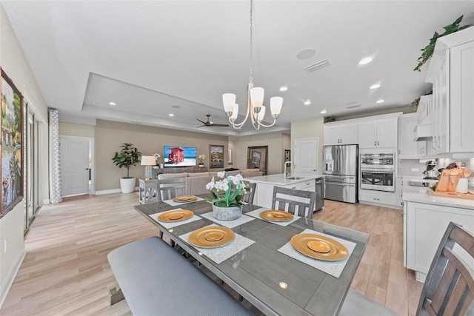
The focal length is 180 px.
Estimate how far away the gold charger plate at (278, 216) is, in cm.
161.0
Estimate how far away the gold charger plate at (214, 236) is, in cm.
118.5
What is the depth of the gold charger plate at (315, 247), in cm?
106.2
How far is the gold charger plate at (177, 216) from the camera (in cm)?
157.6
